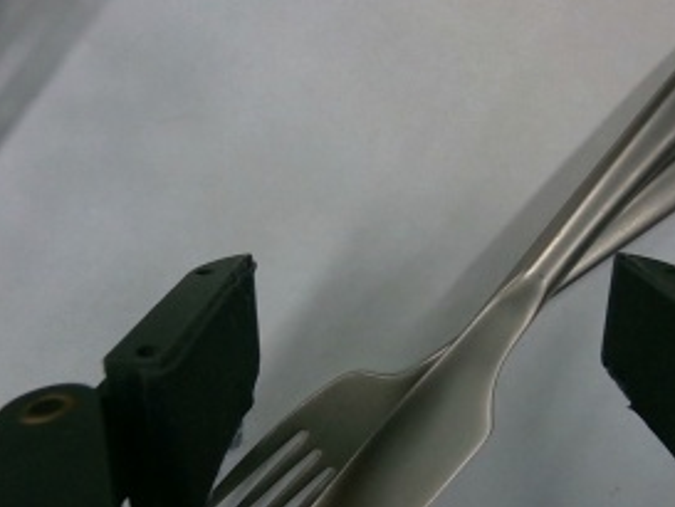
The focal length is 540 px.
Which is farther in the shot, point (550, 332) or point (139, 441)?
point (550, 332)

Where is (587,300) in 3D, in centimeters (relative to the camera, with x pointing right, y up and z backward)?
(6.7, -1.3, -13.7)

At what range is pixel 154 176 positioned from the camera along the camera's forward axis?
0.463ft

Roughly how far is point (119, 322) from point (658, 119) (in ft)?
0.491

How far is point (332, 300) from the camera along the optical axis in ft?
0.458

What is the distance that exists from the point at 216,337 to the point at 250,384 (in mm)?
20

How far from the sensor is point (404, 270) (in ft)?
0.456

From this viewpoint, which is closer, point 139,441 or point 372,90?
point 139,441

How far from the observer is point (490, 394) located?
5.32 inches

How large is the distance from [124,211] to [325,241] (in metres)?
0.051

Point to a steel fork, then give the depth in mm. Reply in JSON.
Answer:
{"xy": [275, 473], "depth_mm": 139}

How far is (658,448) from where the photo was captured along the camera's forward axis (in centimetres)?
13.7

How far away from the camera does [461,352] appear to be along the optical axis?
5.33 inches

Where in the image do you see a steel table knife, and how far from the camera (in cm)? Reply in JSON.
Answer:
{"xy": [557, 251], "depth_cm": 13.7}

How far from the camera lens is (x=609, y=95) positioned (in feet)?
0.449

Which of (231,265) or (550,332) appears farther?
(550,332)

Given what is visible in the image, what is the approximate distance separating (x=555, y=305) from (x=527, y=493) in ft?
0.165

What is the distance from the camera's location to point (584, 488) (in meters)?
0.137

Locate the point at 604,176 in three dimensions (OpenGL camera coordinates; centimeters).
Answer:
(7.1, 2.0, -13.6)
